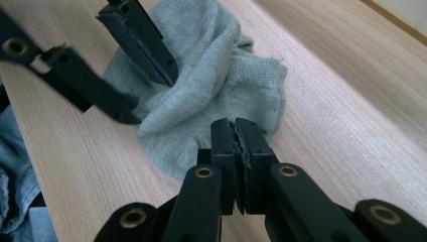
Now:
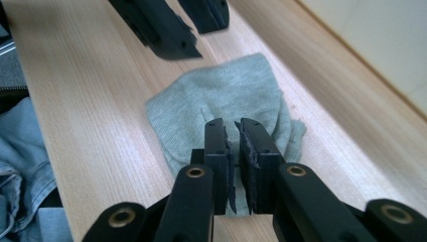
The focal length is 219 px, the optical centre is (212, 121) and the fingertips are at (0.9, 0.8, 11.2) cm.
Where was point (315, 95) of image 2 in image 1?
[306, 43]
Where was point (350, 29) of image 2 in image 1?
out of view
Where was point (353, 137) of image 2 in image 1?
[354, 85]
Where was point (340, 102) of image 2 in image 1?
[337, 47]
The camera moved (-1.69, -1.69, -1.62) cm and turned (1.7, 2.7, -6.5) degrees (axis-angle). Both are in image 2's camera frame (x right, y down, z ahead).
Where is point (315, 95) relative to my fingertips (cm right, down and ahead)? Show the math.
Match in image 1: (306, 43)
Lens distortion: small
Corrected for the turn = (306, 43) rotated by (-1.7, -2.7, 6.5) degrees = (301, 62)
Parallax in y = 62 - 95 = -33 px
Pixels from centre = 62 - 121 = -59 px
Depth = (focal length * move down - pixels from centre * move ahead) / parallax = (219 * (-1.69) - (-59) * (-1.62)) / (-33) = (-370.11 - 95.58) / (-33) = -465.69 / (-33) = 14.1 cm
Right of the camera = (x - centre x) * depth / focal length = (315 - 212) * 14.1 / 219 = 6.6 cm
Down from the camera = (y - centre y) * depth / focal length = (95 - 121) * 14.1 / 219 = -1.7 cm
From the fingertips = (right, down, depth) - fingertips = (6.6, -1.7, 14.1) - (0.9, 0.8, 11.2) = (5.7, -2.5, 2.9) cm
Between the fingers? no
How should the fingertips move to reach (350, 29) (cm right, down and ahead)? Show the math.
Match in image 1: out of view, so can't triangulate
Depth: about 14.1 cm
Right of the camera = (x - centre x) * depth / focal length = (350 - 212) * 14.1 / 219 = 8.9 cm
Down from the camera = (y - centre y) * depth / focal length = (29 - 121) * 14.1 / 219 = -5.9 cm
From the fingertips = (right, down, depth) - fingertips = (8.9, -5.9, 14.1) - (0.9, 0.8, 11.2) = (8.0, -6.7, 2.9) cm
Between the fingers? no
